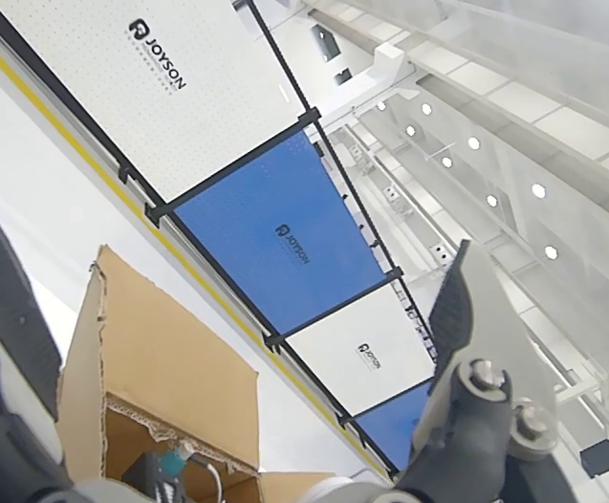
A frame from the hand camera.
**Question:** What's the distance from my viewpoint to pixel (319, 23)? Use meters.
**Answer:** 7.185 meters

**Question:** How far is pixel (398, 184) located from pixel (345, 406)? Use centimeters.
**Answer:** 398.0 centimeters

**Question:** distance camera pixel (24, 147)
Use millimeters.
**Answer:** 1748 millimeters

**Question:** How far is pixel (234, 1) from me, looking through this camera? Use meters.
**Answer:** 2.132 meters

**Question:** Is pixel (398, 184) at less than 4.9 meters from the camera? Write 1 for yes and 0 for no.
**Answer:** 0

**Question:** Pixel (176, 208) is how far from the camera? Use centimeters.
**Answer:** 273.3 centimeters

